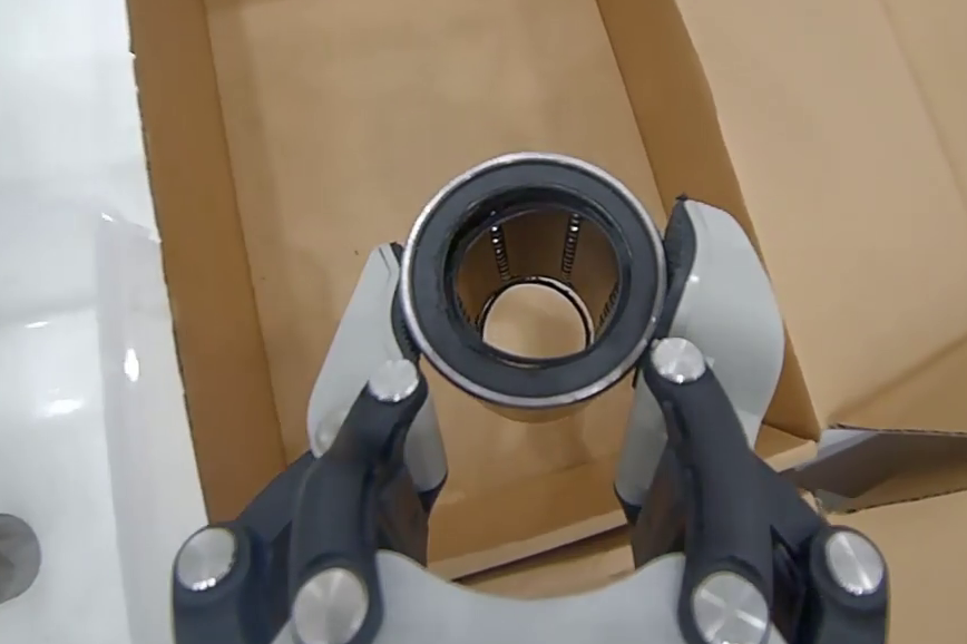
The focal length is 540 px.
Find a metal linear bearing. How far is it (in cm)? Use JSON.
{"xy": [529, 369], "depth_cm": 10.2}
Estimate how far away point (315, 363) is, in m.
0.244
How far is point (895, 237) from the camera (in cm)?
24.8
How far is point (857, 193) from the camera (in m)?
0.240
